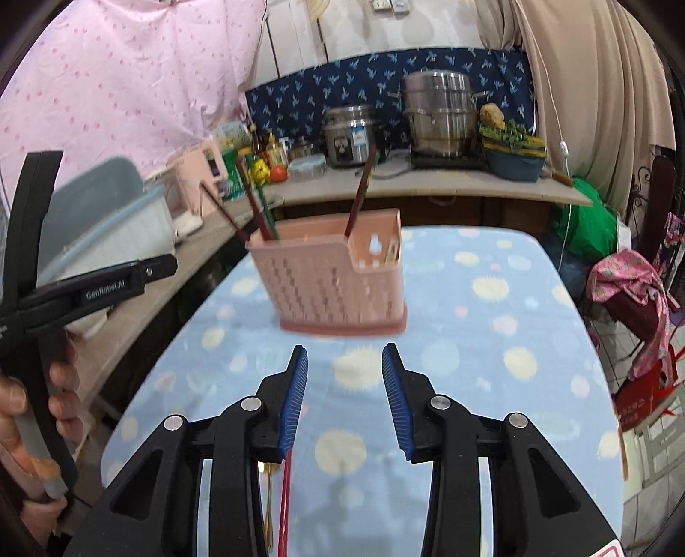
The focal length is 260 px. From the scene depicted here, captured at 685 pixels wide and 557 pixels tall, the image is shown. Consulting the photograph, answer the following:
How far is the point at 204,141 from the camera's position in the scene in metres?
0.946

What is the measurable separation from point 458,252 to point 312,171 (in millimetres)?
696

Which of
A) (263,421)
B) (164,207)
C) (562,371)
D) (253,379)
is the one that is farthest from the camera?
(164,207)

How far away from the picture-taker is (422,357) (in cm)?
30.3

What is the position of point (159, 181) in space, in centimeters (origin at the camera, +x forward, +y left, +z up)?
(58.7, 53.4, 31.0)

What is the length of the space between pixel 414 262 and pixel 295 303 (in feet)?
0.771

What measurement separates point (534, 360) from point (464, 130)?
32.26 inches

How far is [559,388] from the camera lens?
215 mm

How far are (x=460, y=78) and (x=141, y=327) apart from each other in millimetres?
1105

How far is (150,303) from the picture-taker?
41.6 centimetres

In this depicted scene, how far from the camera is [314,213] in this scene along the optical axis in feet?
3.081

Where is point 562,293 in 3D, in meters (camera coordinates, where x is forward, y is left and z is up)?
(0.326, -0.356, -0.009)

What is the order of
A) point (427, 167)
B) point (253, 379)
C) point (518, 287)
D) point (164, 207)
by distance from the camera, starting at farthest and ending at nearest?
1. point (427, 167)
2. point (164, 207)
3. point (518, 287)
4. point (253, 379)

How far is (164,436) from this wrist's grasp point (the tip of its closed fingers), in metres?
0.092

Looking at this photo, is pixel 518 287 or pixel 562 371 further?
pixel 518 287

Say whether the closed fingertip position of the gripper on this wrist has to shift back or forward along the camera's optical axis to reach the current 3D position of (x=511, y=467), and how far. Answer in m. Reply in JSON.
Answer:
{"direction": "back", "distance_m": 0.081}

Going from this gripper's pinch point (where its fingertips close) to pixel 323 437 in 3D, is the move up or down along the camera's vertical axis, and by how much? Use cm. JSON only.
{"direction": "down", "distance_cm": 12.1}

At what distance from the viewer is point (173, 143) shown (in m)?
0.756

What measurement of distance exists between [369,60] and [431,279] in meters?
1.123

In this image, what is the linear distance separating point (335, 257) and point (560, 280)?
0.393m

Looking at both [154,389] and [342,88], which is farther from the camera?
[342,88]

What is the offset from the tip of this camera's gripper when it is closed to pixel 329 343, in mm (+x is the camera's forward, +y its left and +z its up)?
(225, 21, -38)

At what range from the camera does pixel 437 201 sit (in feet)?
2.555

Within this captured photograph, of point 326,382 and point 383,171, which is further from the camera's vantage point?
point 383,171

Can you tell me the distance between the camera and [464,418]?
67mm

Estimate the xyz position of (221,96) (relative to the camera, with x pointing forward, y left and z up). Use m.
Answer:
(0.926, 0.589, 0.920)

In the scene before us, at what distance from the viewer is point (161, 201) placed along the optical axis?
49.5 centimetres
